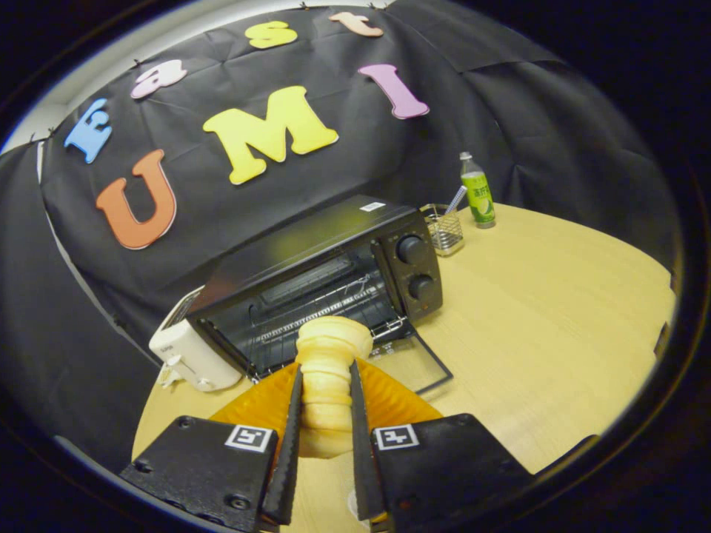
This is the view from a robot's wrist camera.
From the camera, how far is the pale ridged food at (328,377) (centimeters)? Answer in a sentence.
The camera is separated from the pale ridged food at (328,377) by 11.8 cm.

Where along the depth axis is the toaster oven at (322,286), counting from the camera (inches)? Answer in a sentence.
Looking through the camera, the toaster oven at (322,286) is about 19.0 in away.

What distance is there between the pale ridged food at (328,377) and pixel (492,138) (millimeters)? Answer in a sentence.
The pale ridged food at (328,377) and pixel (492,138) are 1036 mm apart.

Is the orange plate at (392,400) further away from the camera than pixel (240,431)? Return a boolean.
true

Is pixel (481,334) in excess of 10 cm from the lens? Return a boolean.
true

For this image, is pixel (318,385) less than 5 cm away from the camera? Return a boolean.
false

